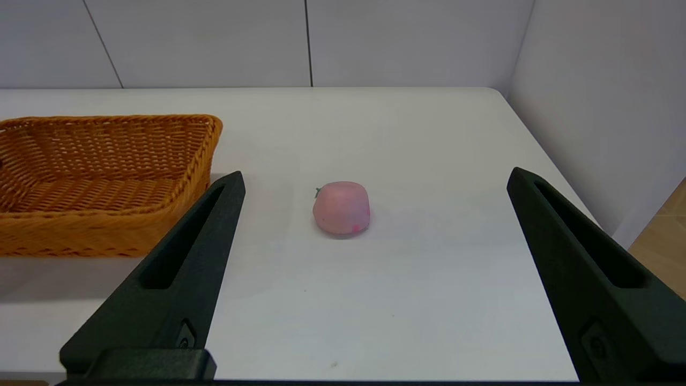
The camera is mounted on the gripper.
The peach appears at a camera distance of 38.1 centimetres.
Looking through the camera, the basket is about 47.9 centimetres away.
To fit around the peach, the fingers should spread 6.5 centimetres.
